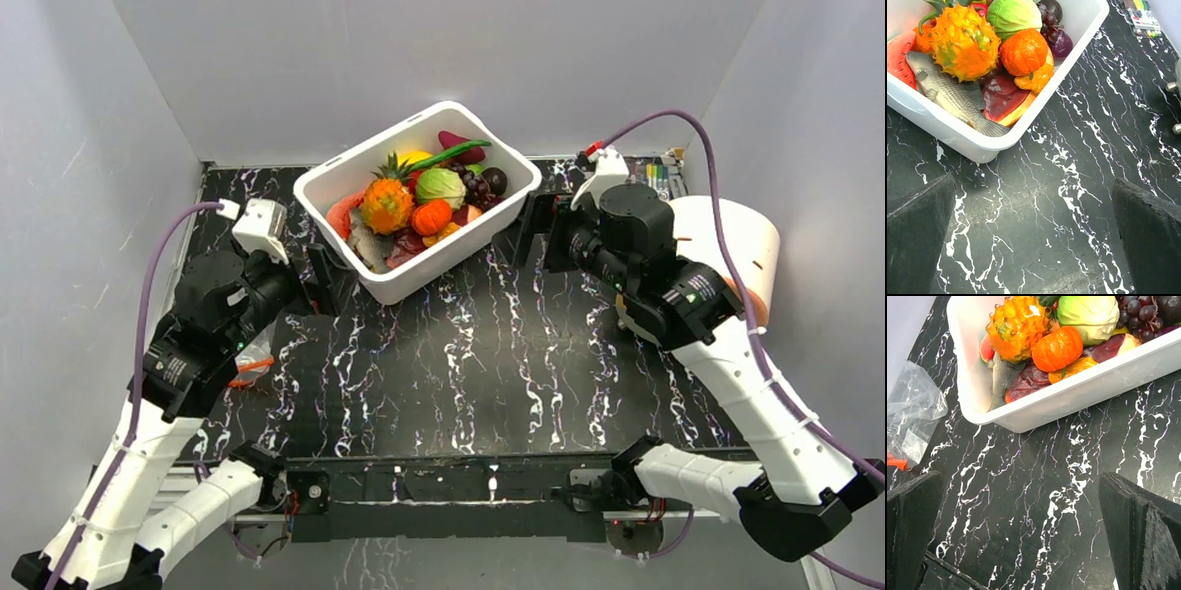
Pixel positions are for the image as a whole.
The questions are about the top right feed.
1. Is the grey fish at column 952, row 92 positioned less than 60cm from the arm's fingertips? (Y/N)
Y
